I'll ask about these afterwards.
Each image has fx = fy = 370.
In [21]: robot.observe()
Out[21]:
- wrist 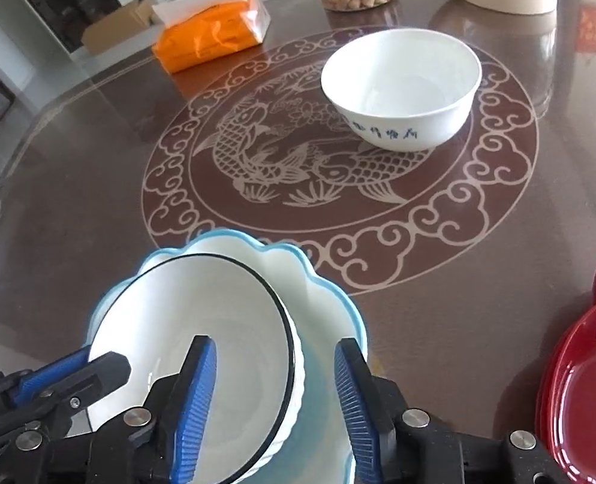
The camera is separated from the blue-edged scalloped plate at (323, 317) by 16.8 centimetres.
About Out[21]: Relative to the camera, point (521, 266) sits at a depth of 19.4 centimetres.
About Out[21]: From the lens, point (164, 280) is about 17.9 centimetres away.
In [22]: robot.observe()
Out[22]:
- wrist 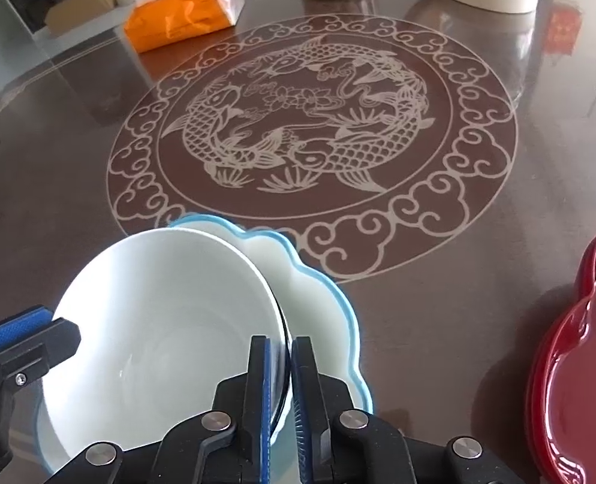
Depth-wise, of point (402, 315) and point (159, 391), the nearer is point (159, 391).
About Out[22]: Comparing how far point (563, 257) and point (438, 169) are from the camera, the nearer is point (563, 257).
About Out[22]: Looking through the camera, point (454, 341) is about 18.6 centimetres away.
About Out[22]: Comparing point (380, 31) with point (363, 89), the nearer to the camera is point (363, 89).
